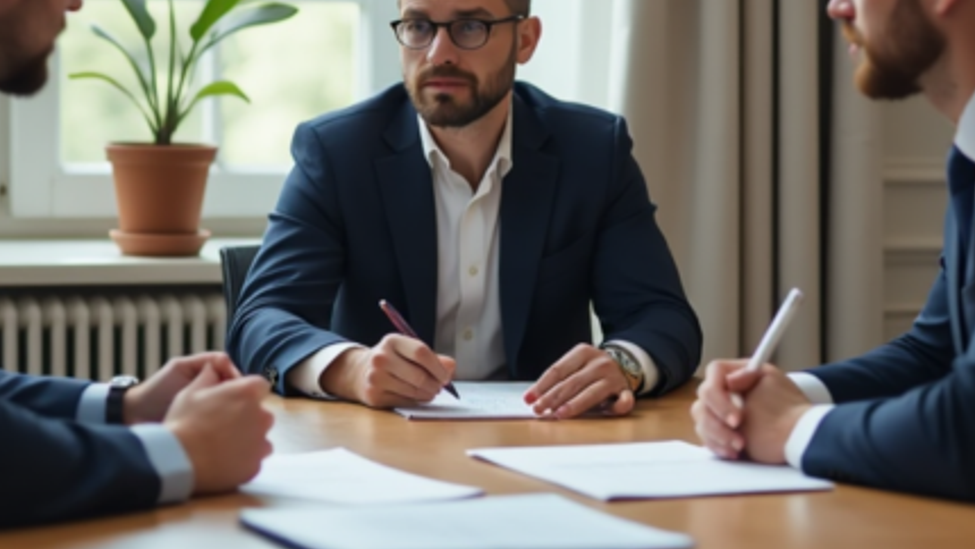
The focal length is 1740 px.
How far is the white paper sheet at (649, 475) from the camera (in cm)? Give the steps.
Edges: (470, 452), (830, 486)
Physical span ≈ 36.8 cm
Span in pixels = sqrt((830 - 470)^2 + (486 - 452)^2) = 362 px
Depth = focal length * physical span / span in pixels = 1740 * 36.8 / 362 = 176.9 cm
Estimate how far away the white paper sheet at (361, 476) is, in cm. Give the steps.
Edges: (262, 467), (481, 491)
Physical span ≈ 21.3 cm
Span in pixels = sqrt((481 - 262)^2 + (491 - 467)^2) = 220 px
Depth = focal length * physical span / span in pixels = 1740 * 21.3 / 220 = 168.5 cm
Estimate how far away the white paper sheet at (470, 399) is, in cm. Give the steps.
Edges: (395, 409), (532, 408)
Physical span ≈ 17.2 cm
Span in pixels = sqrt((532 - 395)^2 + (409 - 408)^2) = 137 px
Depth = focal length * physical span / span in pixels = 1740 * 17.2 / 137 = 218.5 cm
